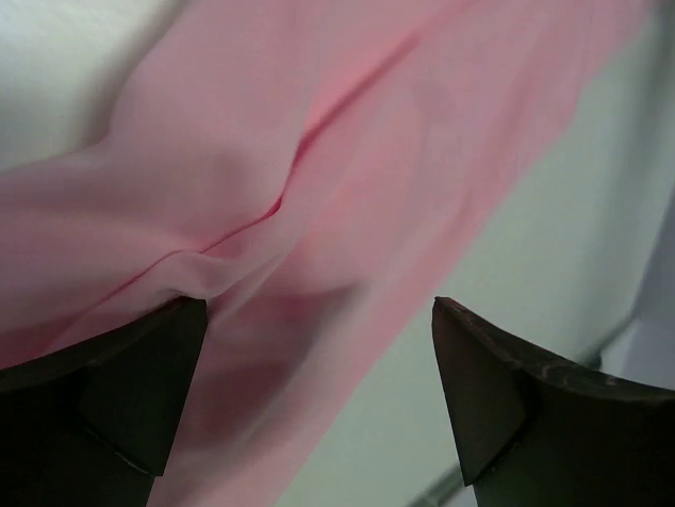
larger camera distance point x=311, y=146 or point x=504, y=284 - Point x=504, y=284.
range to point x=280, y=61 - 12.8 cm.
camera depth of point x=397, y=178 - 18.4 cm.
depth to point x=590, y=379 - 7.5 cm.
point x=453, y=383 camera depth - 12.3 cm.
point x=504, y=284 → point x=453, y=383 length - 19.7 cm.
